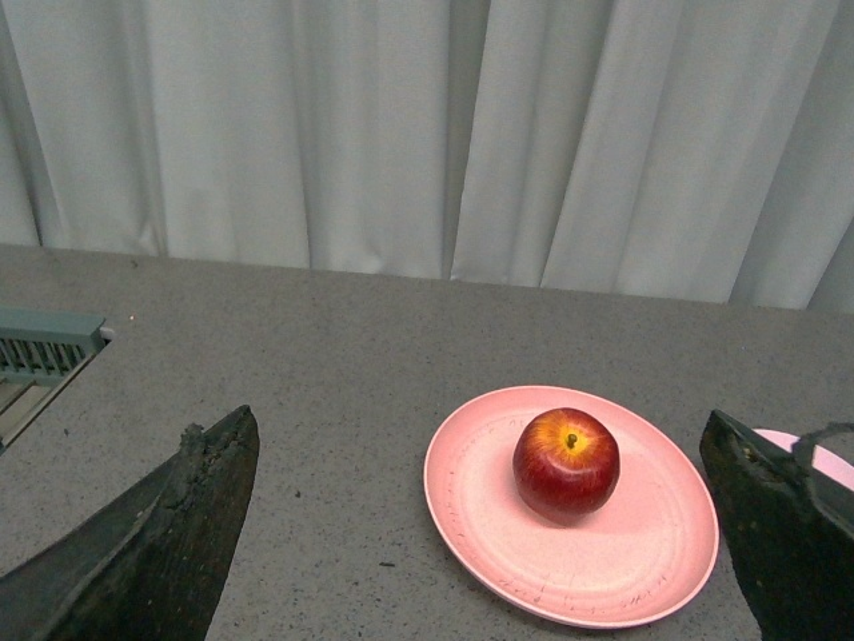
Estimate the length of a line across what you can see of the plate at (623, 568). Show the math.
Actual size ~ 22.2 cm
Opposite edges: (433, 438), (707, 575)
Size in pixels = sqrt((707 - 433)**2 + (575 - 438)**2) = 306 px
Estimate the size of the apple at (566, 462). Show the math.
Actual size ~ 8.3 cm
Opposite edges: (540, 515), (590, 416)
Size in pixels = sqrt((590 - 540)**2 + (515 - 416)**2) = 111 px
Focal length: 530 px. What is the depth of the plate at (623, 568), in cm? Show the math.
Distance from the camera = focal length * actual size / size in pixels = 530 * 22.2 / 306 = 38.5 cm
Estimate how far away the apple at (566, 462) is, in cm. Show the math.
Distance from the camera = focal length * actual size / size in pixels = 530 * 8.3 / 111 = 39.6 cm
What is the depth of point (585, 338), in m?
0.651
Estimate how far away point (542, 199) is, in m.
0.684
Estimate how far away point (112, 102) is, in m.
0.659
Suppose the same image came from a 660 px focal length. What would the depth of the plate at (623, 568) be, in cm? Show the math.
Distance from the camera = focal length * actual size / size in pixels = 660 * 22.2 / 306 = 47.9 cm
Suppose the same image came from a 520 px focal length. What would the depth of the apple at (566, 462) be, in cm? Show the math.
Distance from the camera = focal length * actual size / size in pixels = 520 * 8.3 / 111 = 38.9 cm
